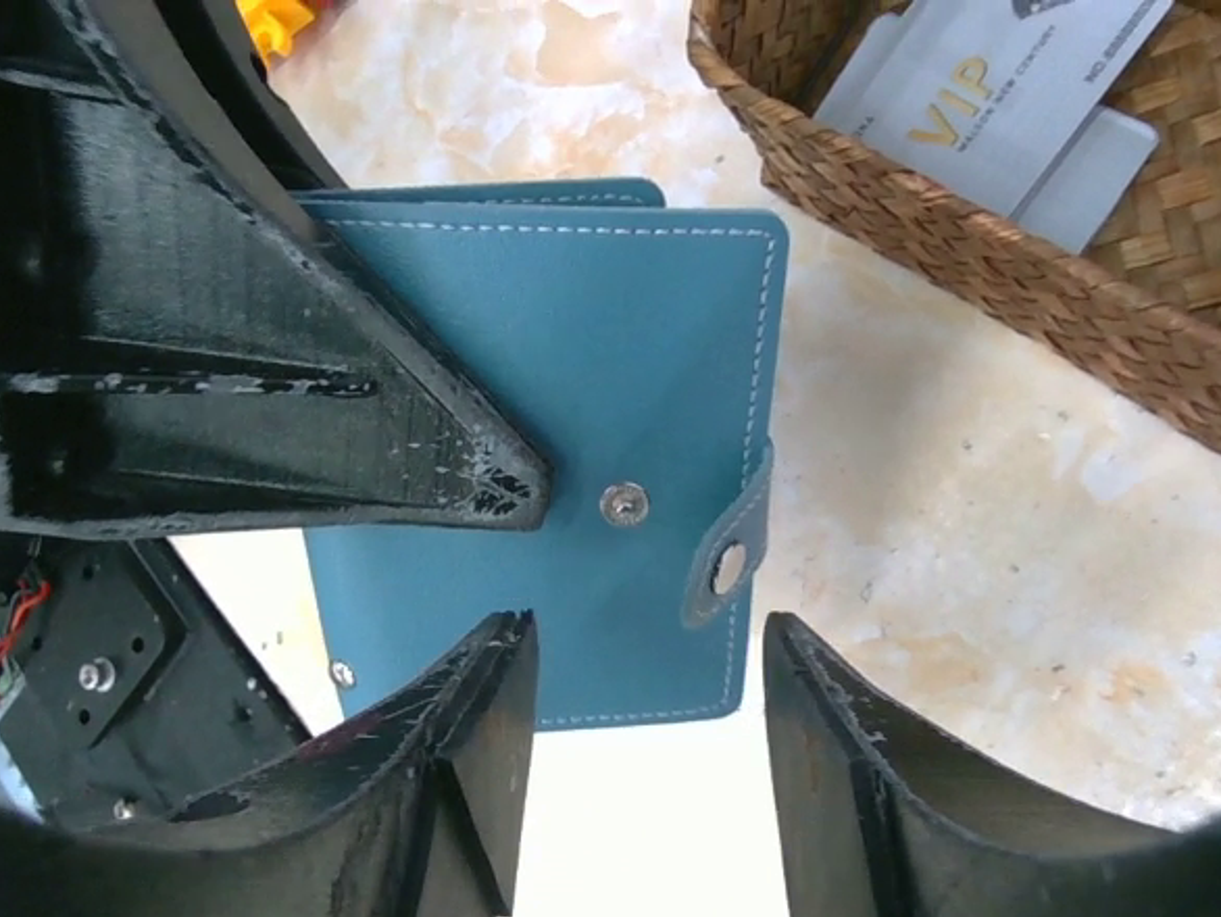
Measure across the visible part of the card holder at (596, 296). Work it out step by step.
Physical size ≈ 10.4 cm
Edges: (544, 183), (551, 729)
Apparent size = √((551 − 544)² + (729 − 183)²) = 546 px
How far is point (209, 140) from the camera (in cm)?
11.7
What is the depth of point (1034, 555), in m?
0.243
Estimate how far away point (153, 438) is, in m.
0.139
